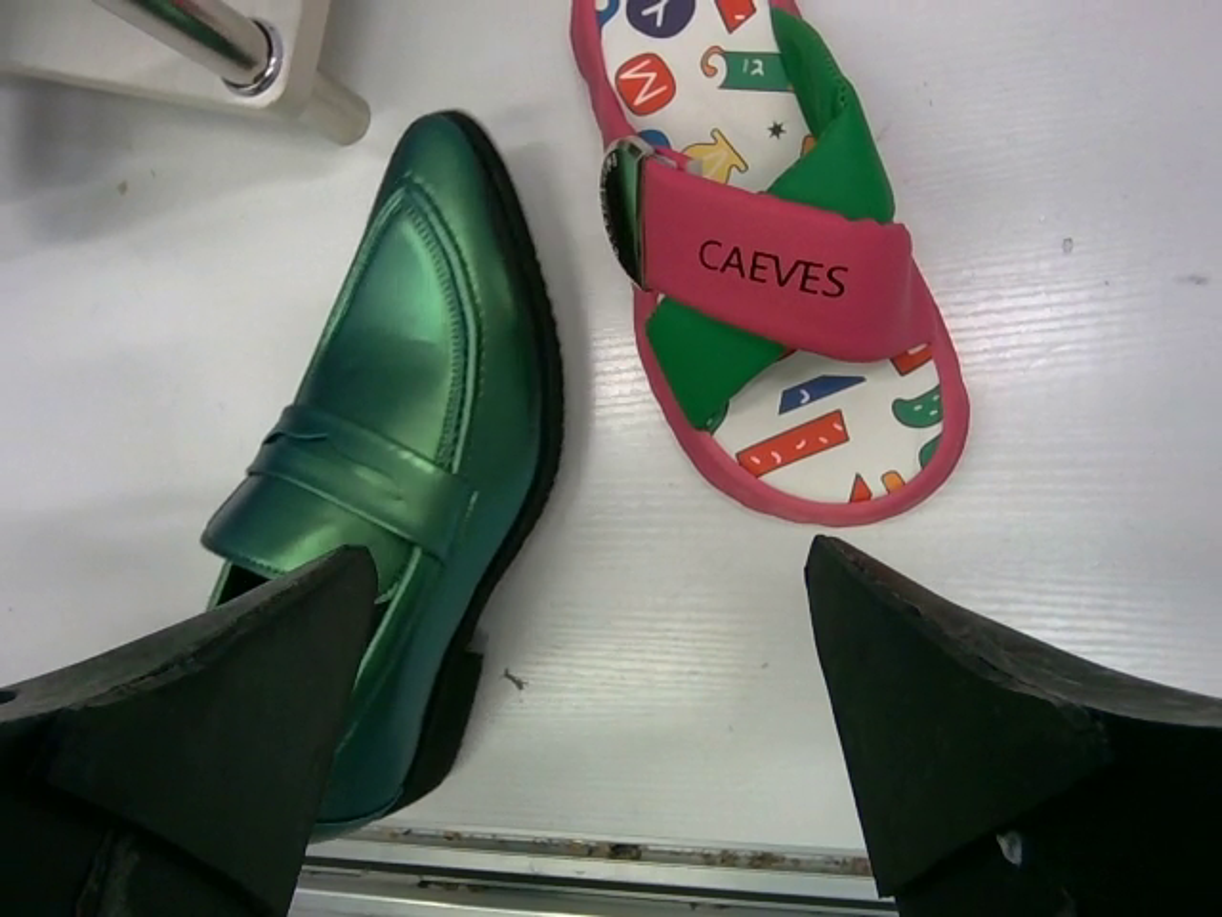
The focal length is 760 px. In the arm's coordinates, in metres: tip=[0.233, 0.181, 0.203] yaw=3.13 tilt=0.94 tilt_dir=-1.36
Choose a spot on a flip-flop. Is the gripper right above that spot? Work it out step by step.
Flip-flop: pixel (804, 386)
Going straight down, the gripper lands at: (725, 521)
Error right in the picture: about 0.036 m
Error up in the picture: about 0.050 m
Picture right, in the arm's axes = (cos(yaw), sin(yaw)) = (cos(3.13), sin(3.13)) = (-1.000, 0.012)
Picture up, in the arm's axes = (-sin(yaw), cos(yaw)) = (-0.012, -1.000)
Move = error right * picture right + error up * picture up = 0.036 * (-1.000, 0.012) + 0.050 * (-0.012, -1.000) = (-0.037, -0.050) m
New position = tip + move = (0.233, 0.181) + (-0.037, -0.050) = (0.196, 0.131) m
Distance to move = sqrt((-0.037)^2 + (-0.050)^2) = 0.062 m
Lined up (within 0.02 m)? 0.062 >= 0.02, so no
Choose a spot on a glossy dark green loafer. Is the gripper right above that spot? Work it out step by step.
Glossy dark green loafer: pixel (413, 449)
Going straight down, the gripper lands at: (725, 521)
Error right in the picture: about -0.100 m
Error up in the picture: about 0.029 m
Picture right, in the arm's axes = (cos(yaw), sin(yaw)) = (cos(3.13), sin(3.13)) = (-1.000, 0.012)
Picture up, in the arm's axes = (-sin(yaw), cos(yaw)) = (-0.012, -1.000)
Move = error right * picture right + error up * picture up = -0.100 * (-1.000, 0.012) + 0.029 * (-0.012, -1.000) = (0.100, -0.030) m
New position = tip + move = (0.233, 0.181) + (0.100, -0.030) = (0.333, 0.151) m
Distance to move = sqrt(0.100^2 + (-0.030)^2) = 0.104 m
Lined up (within 0.02 m)? 0.104 >= 0.02, so no
